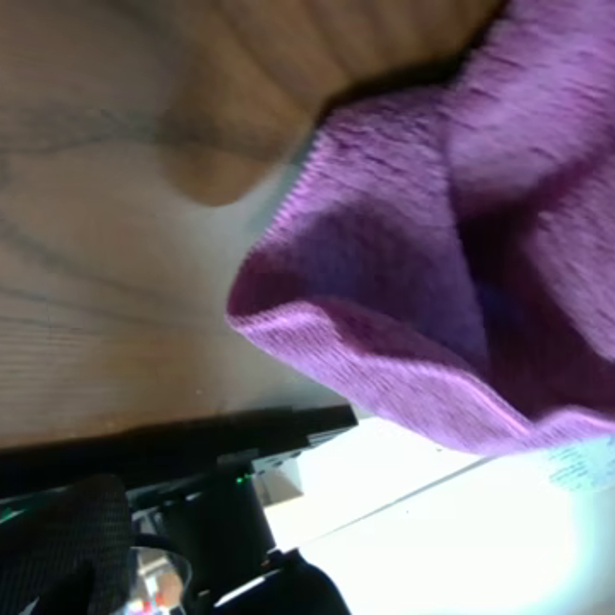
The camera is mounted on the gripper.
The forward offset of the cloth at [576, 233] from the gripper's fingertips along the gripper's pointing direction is 6.5 cm.
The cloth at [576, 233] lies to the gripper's right.
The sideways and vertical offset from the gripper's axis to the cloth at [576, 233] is 5.1 cm right and 2.7 cm up.
